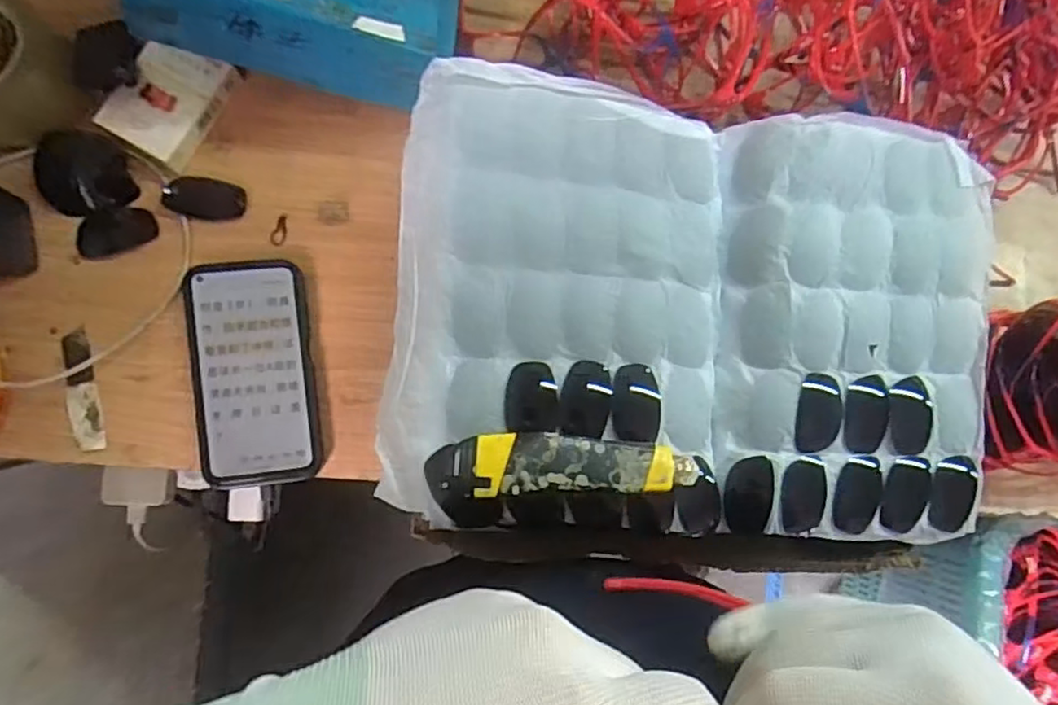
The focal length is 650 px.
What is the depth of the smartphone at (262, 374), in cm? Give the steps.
Edge pixels: (242, 262), (265, 485)
True span parallel to the image plane ≈ 16.6 cm
Span in pixels = √((265 − 242)² + (485 − 262)²) = 224 px
Depth = focal length × true span / span in pixels = 650 × 16.6 / 224 = 48.2 cm
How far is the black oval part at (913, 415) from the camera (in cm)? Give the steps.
Edge pixels: (910, 376), (912, 455)
True span parallel to the image plane ≈ 5.7 cm
Span in pixels = √((912 − 910)² + (455 − 376)²) = 79 px
Depth = focal length × true span / span in pixels = 650 × 5.7 / 79 = 46.9 cm
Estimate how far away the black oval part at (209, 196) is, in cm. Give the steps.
Edge pixels: (161, 191), (248, 204)
True span parallel to the image plane ≈ 6.4 cm
Span in pixels = √((248 − 161)² + (204 − 191)²) = 88 px
Depth = focal length × true span / span in pixels = 650 × 6.4 / 88 = 47.3 cm
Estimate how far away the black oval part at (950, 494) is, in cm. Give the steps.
Edge pixels: (958, 455), (948, 533)
True span parallel to the image plane ≈ 5.7 cm
Span in pixels = √((958 − 948)² + (533 − 455)²) = 79 px
Depth = focal length × true span / span in pixels = 650 × 5.7 / 79 = 46.9 cm
